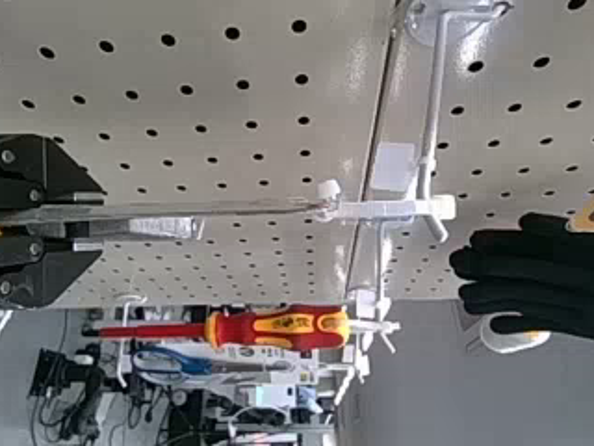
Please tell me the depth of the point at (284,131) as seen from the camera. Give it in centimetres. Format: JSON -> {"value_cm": 23.0}
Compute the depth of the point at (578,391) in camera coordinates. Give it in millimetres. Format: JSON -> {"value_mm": 3051}
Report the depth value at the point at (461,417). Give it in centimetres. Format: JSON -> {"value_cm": 330.8}
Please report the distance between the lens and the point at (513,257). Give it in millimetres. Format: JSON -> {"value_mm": 281}
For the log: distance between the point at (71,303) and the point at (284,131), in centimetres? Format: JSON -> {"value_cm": 42.3}
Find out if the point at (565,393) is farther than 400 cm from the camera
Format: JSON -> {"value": false}
